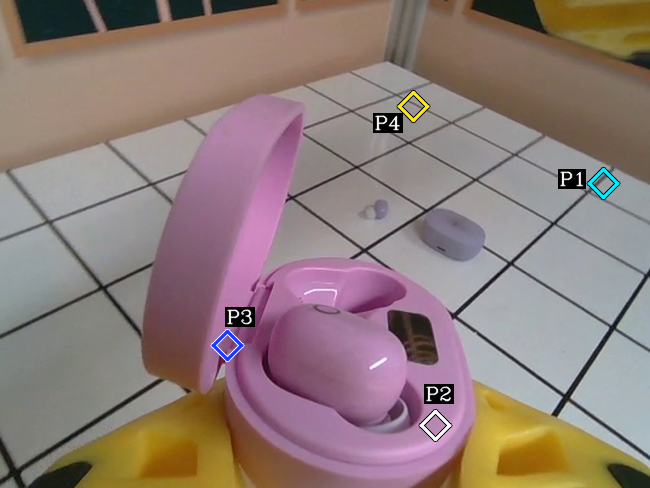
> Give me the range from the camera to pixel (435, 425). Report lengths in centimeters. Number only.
6.5
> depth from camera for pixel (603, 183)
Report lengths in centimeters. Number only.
59.1
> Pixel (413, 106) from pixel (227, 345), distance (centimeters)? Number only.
66.4
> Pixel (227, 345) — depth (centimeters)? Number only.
7.9
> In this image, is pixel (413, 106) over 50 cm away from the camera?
yep
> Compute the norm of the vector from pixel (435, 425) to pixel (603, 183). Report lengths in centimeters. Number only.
63.1
